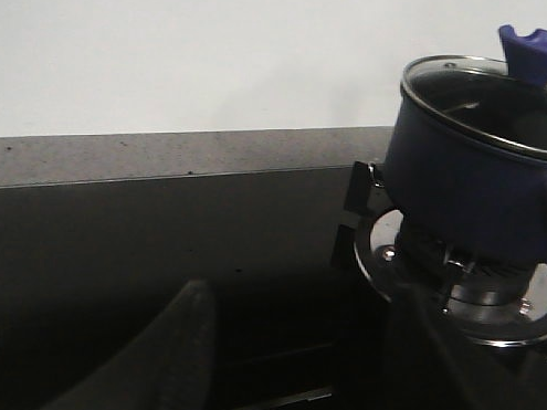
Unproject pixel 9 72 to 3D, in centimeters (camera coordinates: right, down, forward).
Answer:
(-23.4, -11.9, 49.7)

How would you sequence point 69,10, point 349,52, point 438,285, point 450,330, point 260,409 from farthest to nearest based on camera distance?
point 349,52, point 69,10, point 438,285, point 260,409, point 450,330

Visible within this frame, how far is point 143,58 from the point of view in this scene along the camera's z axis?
0.526 meters

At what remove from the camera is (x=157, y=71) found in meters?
0.538

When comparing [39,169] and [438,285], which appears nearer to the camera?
[438,285]

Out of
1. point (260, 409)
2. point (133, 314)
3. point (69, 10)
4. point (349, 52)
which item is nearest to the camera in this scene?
point (260, 409)

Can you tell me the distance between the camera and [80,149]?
53.3cm

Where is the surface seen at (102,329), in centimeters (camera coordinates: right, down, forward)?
(-10.7, 7.7, 35.7)

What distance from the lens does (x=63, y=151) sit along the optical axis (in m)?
0.528

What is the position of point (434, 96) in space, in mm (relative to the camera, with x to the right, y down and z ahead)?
(110, -74, 363)

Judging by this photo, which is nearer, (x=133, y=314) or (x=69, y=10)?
(x=133, y=314)

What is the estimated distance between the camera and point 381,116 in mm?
662

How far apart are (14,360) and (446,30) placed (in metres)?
0.540

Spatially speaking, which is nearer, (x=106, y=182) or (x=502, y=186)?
(x=502, y=186)

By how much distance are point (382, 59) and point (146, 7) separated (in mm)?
269

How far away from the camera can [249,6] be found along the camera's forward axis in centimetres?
52.8

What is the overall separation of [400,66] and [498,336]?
0.358 m

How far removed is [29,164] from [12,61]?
0.092 metres

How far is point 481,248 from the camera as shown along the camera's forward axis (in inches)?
14.02

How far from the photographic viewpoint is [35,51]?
0.493m

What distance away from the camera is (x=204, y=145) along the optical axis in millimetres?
573

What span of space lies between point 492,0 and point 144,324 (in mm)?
527

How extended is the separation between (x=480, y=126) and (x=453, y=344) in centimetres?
26.9
